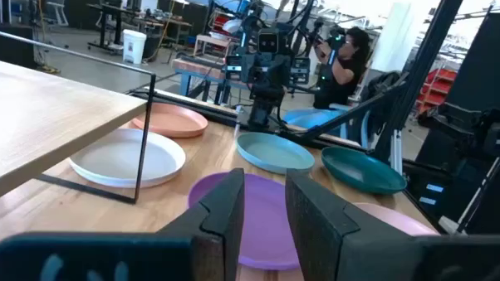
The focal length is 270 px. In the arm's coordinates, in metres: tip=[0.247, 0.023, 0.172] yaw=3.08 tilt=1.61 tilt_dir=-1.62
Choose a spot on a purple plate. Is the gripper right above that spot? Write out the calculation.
Purple plate: pixel (268, 253)
Going straight down, the gripper lands: below the image
Gap right in the image: about 0.063 m
Gap up in the image: about 0.174 m
Image right, in the arm's axes = (cos(yaw), sin(yaw)) = (cos(3.08), sin(3.08)) = (-0.998, 0.062)
Image up, in the arm's axes = (-sin(yaw), cos(yaw)) = (-0.062, -0.998)
Move = gap right * image right + gap up * image up = 0.063 * (-0.998, 0.062) + 0.174 * (-0.062, -0.998) = (-0.074, -0.170) m
New position = tip + move = (0.247, 0.023) + (-0.074, -0.170) = (0.173, -0.147) m
Distance to move = sqrt((-0.074)^2 + (-0.170)^2) = 0.185 m
Lined up (within 0.02 m)? 0.185 >= 0.02, so no
